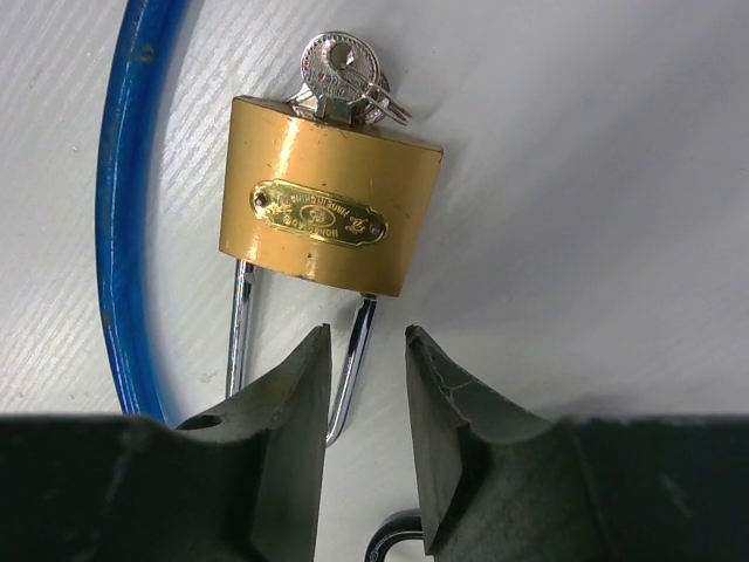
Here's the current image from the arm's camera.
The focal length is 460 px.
the padlock at pixel 325,199 how wide

About 55 millimeters

At what distance from the camera does the padlock at pixel 325,199 appear?

About 121 millimeters

